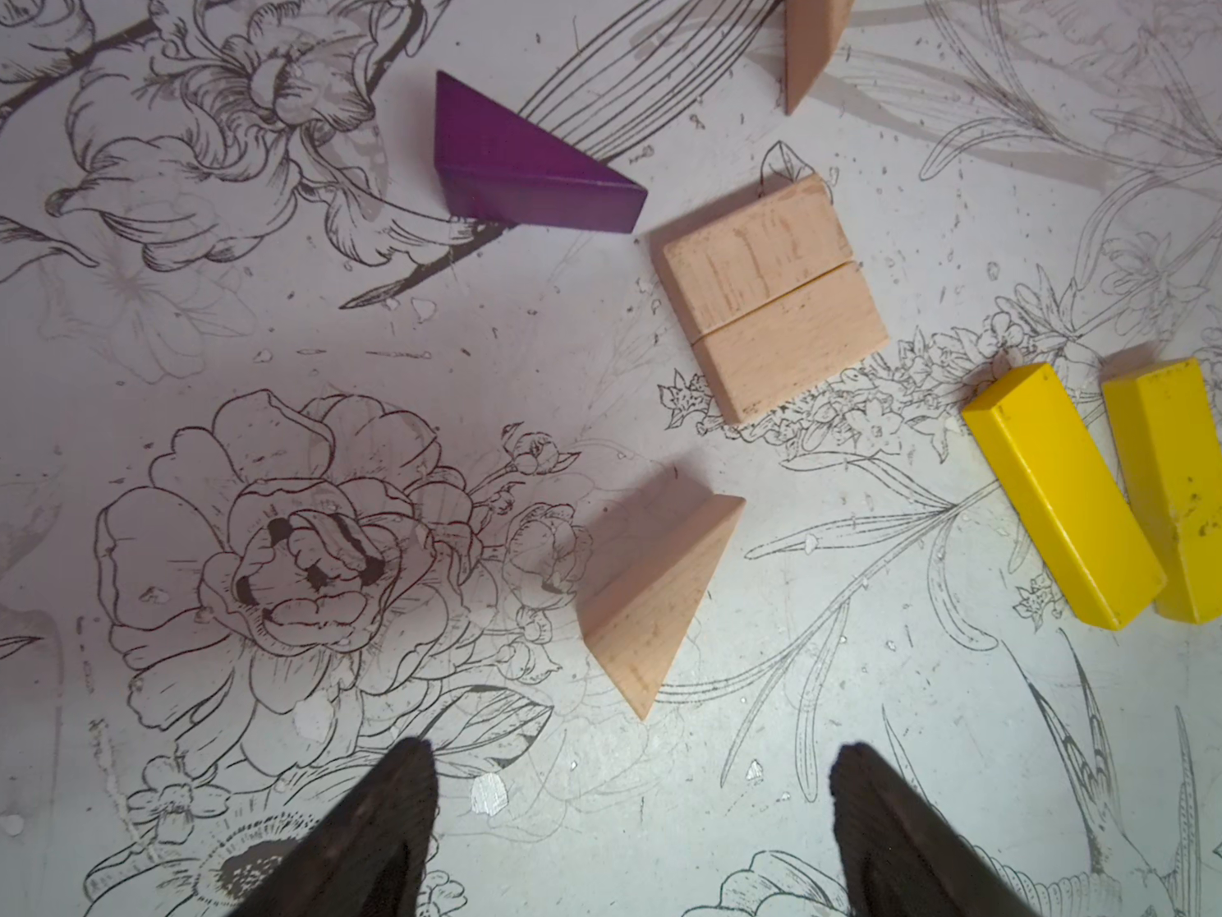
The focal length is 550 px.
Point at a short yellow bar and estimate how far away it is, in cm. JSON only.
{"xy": [1022, 417], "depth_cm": 19.4}
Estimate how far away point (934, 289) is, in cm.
20.6
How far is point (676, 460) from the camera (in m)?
0.187
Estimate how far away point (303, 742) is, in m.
0.165
